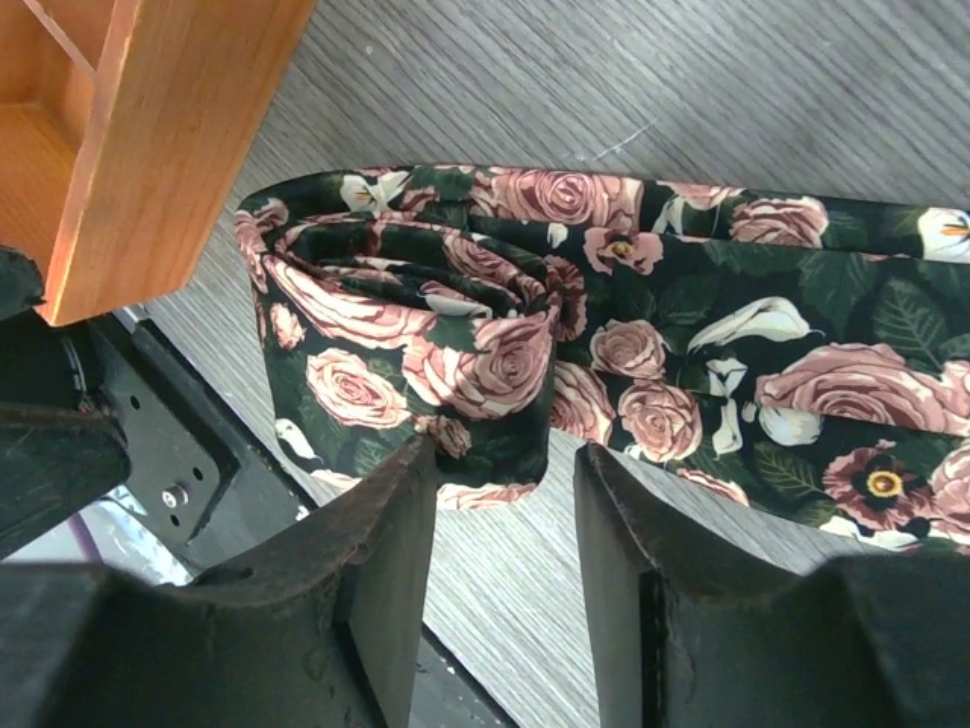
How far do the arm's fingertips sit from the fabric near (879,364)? 7.9 centimetres
